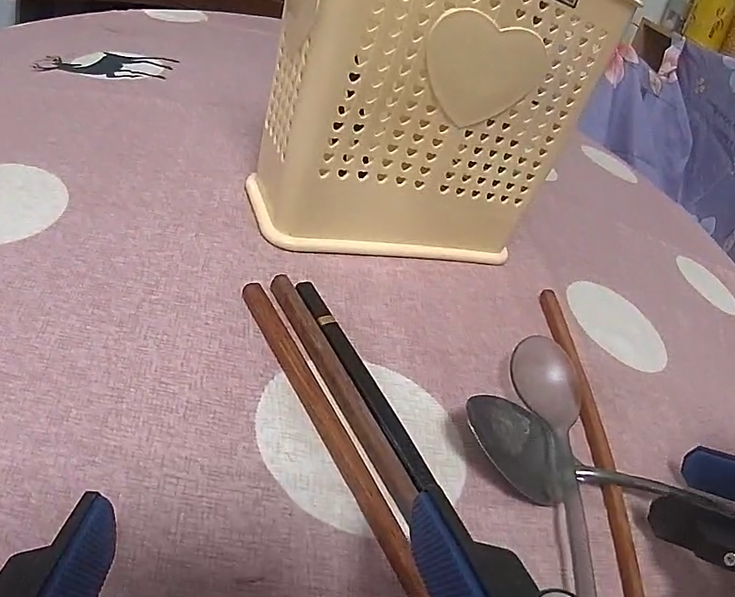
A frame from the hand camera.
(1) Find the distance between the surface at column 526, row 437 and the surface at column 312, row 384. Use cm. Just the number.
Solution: 7.2
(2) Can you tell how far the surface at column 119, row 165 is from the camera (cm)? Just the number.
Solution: 25.1
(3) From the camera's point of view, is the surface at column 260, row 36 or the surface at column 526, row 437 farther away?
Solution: surface at column 260, row 36
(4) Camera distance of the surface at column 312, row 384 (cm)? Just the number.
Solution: 17.6
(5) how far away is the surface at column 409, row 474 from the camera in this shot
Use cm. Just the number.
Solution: 16.2
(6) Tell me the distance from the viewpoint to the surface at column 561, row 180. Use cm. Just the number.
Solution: 43.6
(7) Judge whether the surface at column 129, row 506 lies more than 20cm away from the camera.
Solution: Nope
